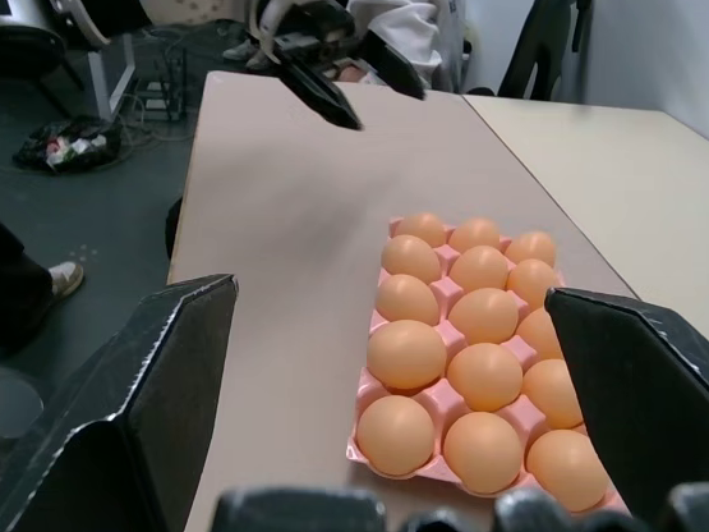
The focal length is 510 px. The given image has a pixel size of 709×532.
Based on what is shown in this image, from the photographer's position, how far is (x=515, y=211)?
51.6cm

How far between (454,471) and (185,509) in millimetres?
207

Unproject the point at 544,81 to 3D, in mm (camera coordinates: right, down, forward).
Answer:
(355, -344, 926)

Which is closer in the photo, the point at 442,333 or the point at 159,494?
the point at 159,494

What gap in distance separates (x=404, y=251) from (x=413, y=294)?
49 millimetres

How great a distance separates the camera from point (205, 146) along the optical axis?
54.4 centimetres

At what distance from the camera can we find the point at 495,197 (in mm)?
537

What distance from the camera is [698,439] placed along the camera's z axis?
2.46 inches

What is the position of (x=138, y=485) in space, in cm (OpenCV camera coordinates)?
(-2.6, 2.6, 6.1)

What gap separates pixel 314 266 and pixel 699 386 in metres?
0.352

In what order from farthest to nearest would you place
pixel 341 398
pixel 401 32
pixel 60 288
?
pixel 60 288 > pixel 401 32 > pixel 341 398

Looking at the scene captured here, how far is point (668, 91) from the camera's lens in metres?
0.830

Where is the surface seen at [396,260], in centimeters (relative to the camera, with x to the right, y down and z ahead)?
(3.1, -0.4, 36.9)

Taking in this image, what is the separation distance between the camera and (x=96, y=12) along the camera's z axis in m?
0.371

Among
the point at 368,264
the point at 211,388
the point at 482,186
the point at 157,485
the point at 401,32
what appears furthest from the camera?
the point at 401,32

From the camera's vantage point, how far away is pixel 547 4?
80.2 centimetres

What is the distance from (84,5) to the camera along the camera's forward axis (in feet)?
1.200

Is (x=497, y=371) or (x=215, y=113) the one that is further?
(x=215, y=113)

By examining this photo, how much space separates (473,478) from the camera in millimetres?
248

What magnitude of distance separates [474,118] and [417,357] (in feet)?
1.785

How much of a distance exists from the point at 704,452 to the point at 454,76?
1.086 metres

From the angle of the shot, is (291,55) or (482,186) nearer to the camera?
(291,55)

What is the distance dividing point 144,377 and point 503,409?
251 mm
